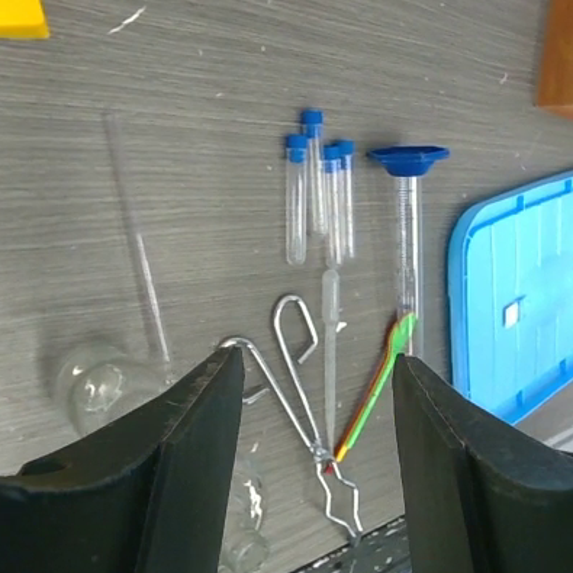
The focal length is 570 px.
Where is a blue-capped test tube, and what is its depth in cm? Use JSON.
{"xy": [296, 144], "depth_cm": 35.8}
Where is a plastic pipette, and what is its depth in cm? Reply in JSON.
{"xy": [331, 279], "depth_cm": 40.7}
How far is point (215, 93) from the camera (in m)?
0.326
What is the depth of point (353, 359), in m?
0.441
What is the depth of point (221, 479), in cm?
11.6
